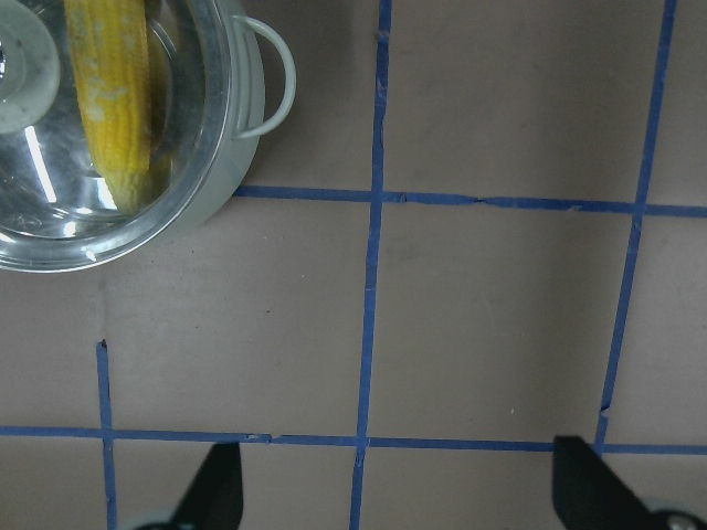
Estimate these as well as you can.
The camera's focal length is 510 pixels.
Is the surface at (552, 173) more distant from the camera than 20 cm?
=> Yes.
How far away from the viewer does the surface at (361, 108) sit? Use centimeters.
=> Roughly 43.5 cm.
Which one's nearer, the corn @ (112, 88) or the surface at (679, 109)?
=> The corn @ (112, 88).
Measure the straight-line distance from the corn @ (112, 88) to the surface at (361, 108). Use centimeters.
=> Roughly 19.3 cm.
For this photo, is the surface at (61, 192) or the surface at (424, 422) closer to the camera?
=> The surface at (61, 192).
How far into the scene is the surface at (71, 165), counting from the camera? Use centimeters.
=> Roughly 38.7 cm.
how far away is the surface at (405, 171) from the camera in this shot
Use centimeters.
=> Roughly 44.7 cm.
